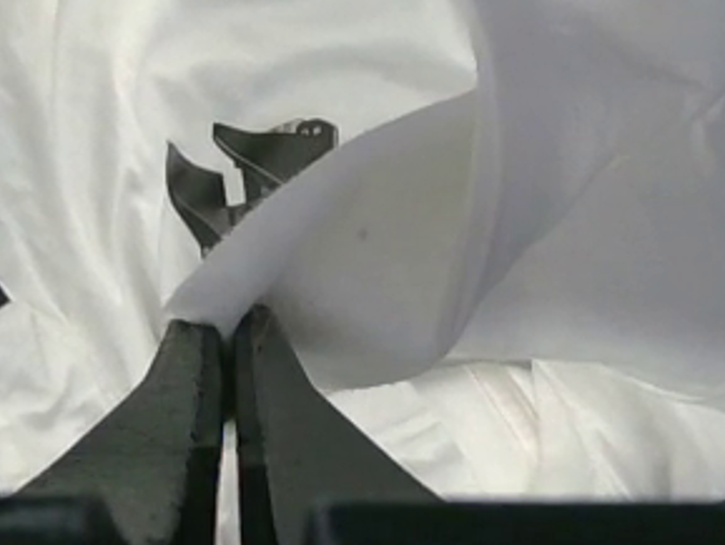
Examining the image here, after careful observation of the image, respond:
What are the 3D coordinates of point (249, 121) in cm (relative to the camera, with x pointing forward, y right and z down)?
(37.5, -4.4, -5.8)

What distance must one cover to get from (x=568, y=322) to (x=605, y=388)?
0.245 ft

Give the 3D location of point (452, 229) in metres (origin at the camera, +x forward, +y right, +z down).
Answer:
(0.184, 0.016, -0.008)

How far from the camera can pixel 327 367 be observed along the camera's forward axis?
16.3 cm

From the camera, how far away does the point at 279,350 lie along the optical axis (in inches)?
4.76

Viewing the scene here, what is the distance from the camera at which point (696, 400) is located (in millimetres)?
278

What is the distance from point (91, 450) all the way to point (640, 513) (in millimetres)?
62

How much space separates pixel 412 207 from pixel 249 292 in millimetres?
45

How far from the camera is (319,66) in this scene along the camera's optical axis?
35.6 centimetres

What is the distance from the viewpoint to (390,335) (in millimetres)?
174

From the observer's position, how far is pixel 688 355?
0.832ft

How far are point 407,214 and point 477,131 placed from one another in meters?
0.021

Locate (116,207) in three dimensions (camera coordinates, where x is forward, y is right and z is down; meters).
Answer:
(0.416, -0.106, -0.028)

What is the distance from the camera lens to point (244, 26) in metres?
0.365

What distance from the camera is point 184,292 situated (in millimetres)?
136

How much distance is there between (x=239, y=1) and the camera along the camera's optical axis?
0.363 m

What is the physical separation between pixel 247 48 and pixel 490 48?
202mm

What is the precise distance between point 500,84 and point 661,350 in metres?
0.098
